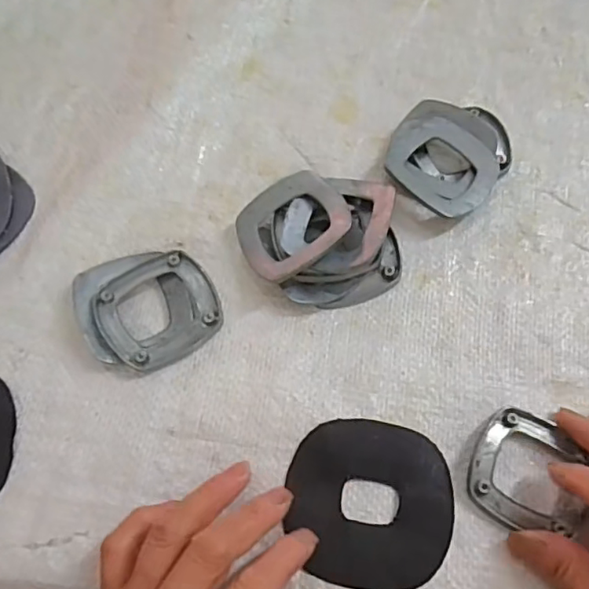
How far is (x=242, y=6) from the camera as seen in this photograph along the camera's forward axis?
39.4 cm

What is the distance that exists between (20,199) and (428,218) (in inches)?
9.55

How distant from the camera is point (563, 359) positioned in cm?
30.8

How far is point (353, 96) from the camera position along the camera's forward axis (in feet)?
1.258

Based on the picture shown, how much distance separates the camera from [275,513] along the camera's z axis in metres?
0.255

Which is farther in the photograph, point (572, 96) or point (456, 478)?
point (572, 96)

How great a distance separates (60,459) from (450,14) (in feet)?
1.250

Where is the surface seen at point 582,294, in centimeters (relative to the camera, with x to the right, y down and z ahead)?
(16.5, 0.0, 32.3)

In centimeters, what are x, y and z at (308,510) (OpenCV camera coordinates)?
(0.7, 10.4, 27.4)

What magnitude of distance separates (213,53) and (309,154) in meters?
0.095

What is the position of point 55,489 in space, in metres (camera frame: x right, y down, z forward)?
(-0.116, 0.095, 0.279)

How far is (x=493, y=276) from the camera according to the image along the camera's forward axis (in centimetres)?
32.9

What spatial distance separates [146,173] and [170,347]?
0.113 metres

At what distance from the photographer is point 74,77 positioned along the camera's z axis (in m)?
0.386

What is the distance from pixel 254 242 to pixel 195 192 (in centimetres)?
5.7

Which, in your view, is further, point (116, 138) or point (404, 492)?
point (116, 138)

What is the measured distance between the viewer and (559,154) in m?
0.363

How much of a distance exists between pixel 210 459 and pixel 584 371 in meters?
0.205

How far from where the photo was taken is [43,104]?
0.377 m

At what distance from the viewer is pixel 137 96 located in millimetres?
373

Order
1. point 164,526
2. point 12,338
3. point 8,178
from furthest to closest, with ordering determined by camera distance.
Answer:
point 8,178 → point 12,338 → point 164,526

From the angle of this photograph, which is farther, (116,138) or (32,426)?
(116,138)

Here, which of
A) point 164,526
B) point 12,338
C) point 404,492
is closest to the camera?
point 164,526
